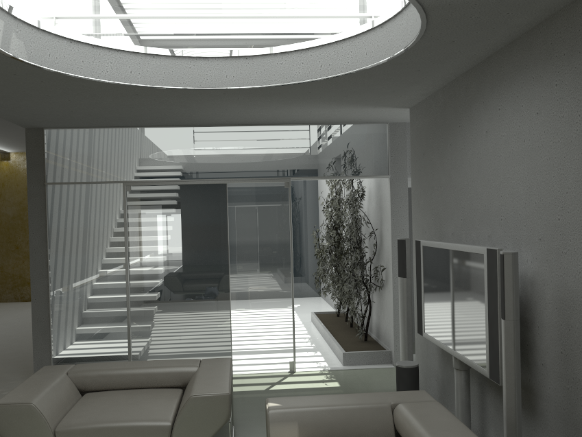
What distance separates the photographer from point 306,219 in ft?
42.0

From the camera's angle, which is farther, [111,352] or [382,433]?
[111,352]

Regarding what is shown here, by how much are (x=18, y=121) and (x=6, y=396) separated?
3114 mm

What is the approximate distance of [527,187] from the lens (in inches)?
139

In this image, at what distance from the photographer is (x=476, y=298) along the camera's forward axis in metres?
3.76

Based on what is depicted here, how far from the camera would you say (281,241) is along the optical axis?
659 centimetres

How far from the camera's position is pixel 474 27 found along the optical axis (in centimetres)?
340

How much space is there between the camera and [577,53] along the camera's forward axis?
300 centimetres

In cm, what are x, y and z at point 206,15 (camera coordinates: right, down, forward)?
(-54, -129, 388)

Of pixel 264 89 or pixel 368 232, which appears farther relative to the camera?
pixel 368 232

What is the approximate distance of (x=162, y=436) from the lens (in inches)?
149

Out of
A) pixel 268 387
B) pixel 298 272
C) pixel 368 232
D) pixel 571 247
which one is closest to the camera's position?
pixel 571 247

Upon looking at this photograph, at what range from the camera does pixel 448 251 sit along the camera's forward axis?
13.9 feet

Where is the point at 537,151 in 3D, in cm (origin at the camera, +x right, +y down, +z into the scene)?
(137, -37, 342)

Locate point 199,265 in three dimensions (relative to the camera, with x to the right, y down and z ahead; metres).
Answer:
(-0.98, 0.51, 6.52)

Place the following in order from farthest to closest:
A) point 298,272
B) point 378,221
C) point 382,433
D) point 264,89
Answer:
point 298,272, point 378,221, point 264,89, point 382,433

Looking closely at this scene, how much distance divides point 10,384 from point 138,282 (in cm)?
171

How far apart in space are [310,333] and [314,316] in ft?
2.02

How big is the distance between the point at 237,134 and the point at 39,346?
10.1ft

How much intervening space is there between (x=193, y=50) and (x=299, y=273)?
8.55m

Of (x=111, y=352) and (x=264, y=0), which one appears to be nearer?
(x=264, y=0)

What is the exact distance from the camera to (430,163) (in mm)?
5295

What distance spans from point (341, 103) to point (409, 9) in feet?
6.21
